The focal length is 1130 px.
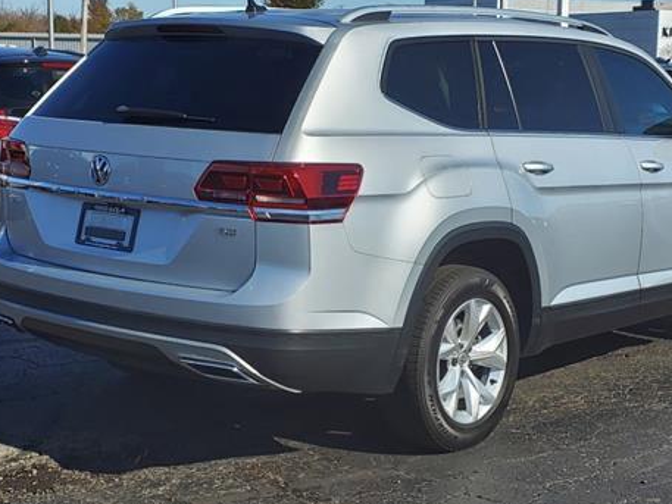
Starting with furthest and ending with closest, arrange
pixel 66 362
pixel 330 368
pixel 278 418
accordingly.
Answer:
pixel 66 362
pixel 278 418
pixel 330 368

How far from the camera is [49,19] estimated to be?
47.2 metres

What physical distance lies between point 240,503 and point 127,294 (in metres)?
0.91

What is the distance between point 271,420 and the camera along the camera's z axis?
17.7ft

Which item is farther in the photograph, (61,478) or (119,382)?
(119,382)

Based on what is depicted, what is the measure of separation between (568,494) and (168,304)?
1.73 meters

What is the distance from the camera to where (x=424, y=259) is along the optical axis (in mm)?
4471

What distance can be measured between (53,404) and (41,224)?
1230 mm

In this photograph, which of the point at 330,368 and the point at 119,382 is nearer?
the point at 330,368

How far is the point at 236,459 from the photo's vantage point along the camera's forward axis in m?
4.89

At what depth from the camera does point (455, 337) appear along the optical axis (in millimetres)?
4780

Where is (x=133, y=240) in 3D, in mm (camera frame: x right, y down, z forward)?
(-790, -46, 4446)

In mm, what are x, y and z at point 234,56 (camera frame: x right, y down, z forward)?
(-409, -790, 4587)

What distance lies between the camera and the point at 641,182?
5.69m

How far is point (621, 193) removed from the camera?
218 inches

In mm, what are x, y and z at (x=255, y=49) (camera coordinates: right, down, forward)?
(-325, -817, 4572)

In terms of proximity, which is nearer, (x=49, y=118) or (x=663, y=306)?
(x=49, y=118)

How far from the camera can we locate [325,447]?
16.5ft

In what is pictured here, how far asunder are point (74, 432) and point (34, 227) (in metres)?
1.03

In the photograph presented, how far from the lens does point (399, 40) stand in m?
4.73

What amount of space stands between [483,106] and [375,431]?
1.56 metres

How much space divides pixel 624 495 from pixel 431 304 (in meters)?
1.07

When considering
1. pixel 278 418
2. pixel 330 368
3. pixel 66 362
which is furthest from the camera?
pixel 66 362
